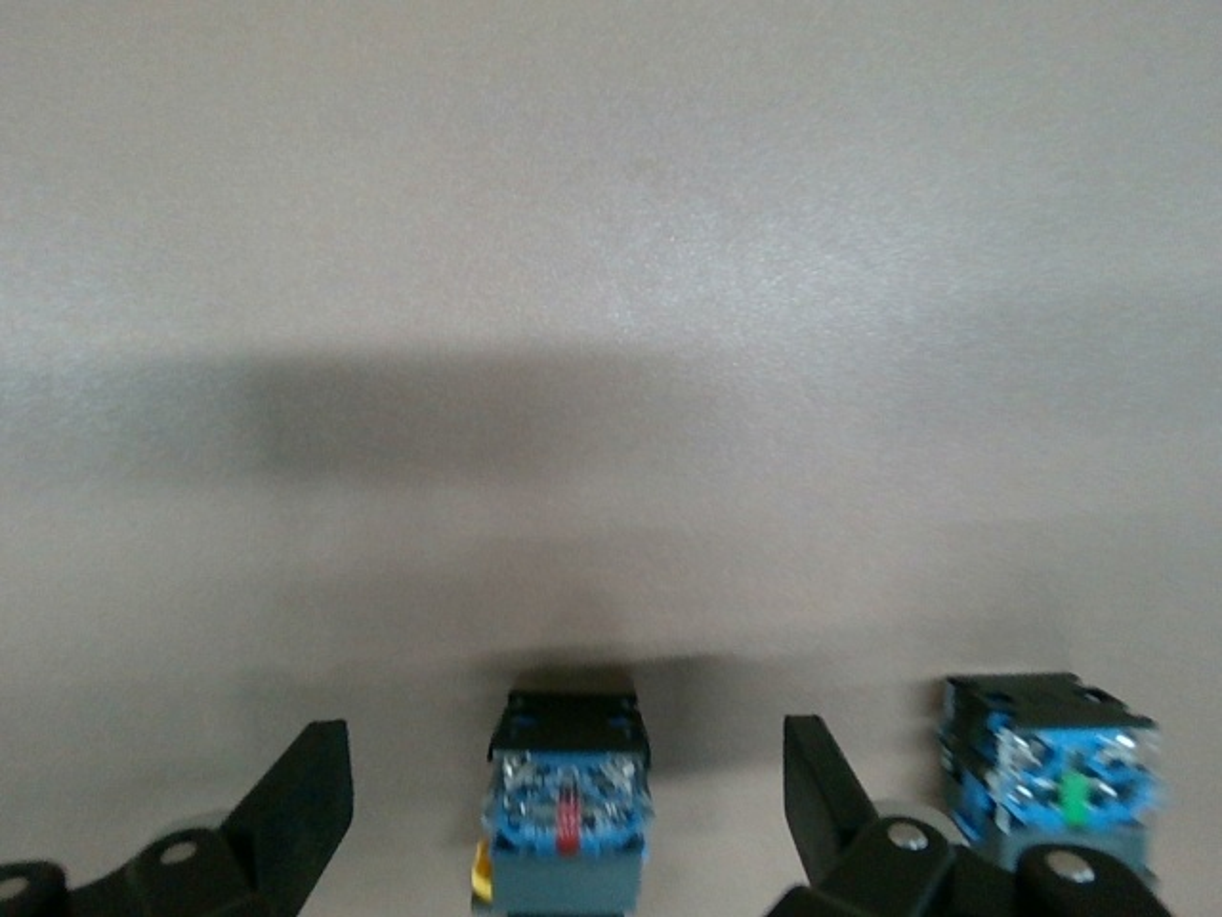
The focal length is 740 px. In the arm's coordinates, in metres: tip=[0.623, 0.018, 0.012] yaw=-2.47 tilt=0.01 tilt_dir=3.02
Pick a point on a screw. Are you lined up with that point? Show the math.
Screw: at (1066, 864)
Where the gripper would land: (566, 730)
Error right in the picture ≈ 0.068 m
Error up in the picture ≈ 0.015 m (as if seen from straight overhead; perspective puts the point's pixel below the landing spot)
Picture right, in the arm's axes = (cos(yaw), sin(yaw)) = (cos(-2.47), sin(-2.47)) = (-0.783, -0.622)
Picture up, in the arm's axes = (-sin(yaw), cos(yaw)) = (0.622, -0.783)
Move = error right × picture right + error up × picture up = 0.068 × (-0.783, -0.622) + 0.015 × (0.622, -0.783) = (-0.044, -0.054) m
New position = tip + move = (0.623, 0.018) + (-0.044, -0.054) = (0.579, -0.036) m
Distance to move = √((-0.044)² + (-0.054)²) = 0.070 m
Lined up (within 0.02 m)? 0.070 ≥ 0.02, so no
